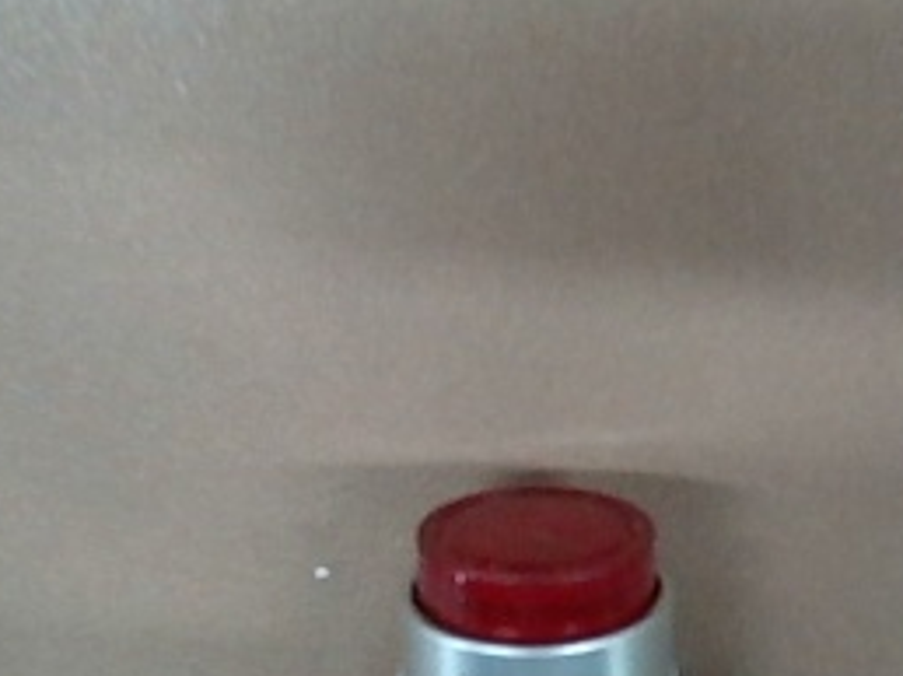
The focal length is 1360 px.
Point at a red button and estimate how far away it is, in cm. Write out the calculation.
Location: (523, 565)
Opposite edges: (421, 565), (656, 565)
Size in pixels = 656 - 421 = 235 px
Real size ~ 2.2 cm
Depth = focal length * real size / size in pixels = 1360 * 2.2 / 235 = 12.7 cm
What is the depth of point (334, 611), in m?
0.154
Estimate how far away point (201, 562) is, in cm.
15.2
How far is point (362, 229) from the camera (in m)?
0.142
